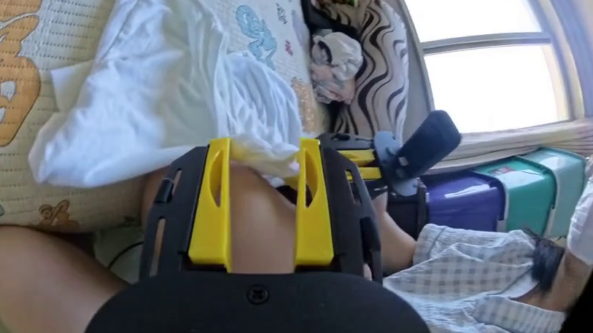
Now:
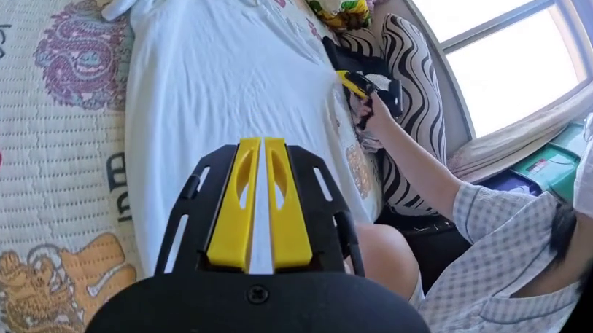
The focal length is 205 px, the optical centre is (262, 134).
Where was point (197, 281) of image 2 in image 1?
on the gripper
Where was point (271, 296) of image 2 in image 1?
on the gripper
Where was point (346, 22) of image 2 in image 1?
out of view
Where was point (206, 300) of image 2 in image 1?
on the gripper
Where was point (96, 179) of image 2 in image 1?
out of view
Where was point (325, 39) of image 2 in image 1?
out of view
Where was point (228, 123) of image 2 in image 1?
out of view
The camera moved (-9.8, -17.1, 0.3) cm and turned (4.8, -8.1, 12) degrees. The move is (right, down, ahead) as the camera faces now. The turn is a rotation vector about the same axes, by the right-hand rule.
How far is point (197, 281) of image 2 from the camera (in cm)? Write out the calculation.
Match in image 1: it moves with the camera, so can't triangulate
Estimated depth ≈ 4.8 cm
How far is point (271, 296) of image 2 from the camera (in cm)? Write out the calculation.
Match in image 1: it moves with the camera, so can't triangulate
Estimated depth ≈ 4.5 cm
